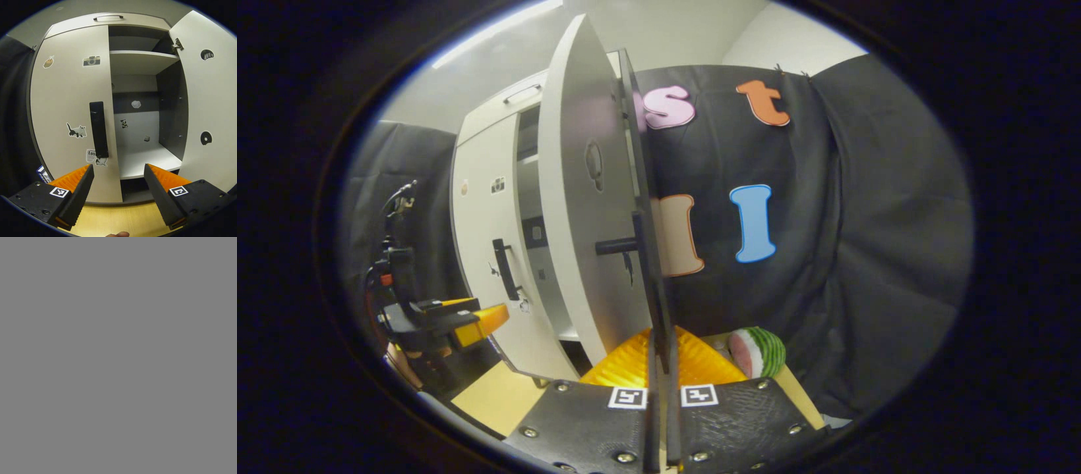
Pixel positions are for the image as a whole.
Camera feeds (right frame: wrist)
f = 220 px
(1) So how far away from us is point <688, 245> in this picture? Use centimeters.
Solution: Its depth is about 69.5 centimeters.
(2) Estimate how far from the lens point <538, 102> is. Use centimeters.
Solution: About 30.6 centimeters.
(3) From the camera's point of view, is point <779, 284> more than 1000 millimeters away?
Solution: no
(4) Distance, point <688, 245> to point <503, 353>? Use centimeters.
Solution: I get 74.7 centimeters.
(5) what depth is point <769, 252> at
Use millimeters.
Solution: Roughly 693 millimeters.
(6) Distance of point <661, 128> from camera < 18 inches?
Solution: no
